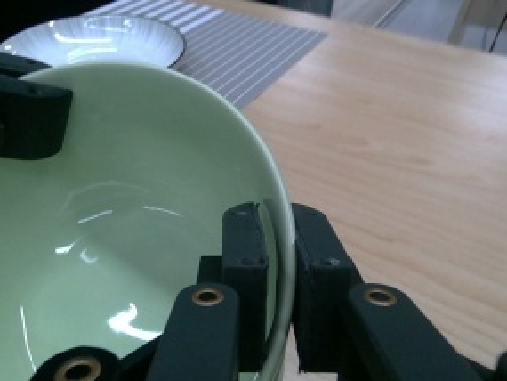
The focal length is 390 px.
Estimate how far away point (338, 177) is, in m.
0.285
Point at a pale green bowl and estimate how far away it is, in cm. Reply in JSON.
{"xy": [31, 257], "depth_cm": 13.8}
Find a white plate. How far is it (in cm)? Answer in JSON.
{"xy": [111, 38], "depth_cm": 42.5}
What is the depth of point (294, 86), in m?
0.379
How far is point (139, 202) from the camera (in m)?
0.147
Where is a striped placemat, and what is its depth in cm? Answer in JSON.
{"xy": [244, 48], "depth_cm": 43.8}
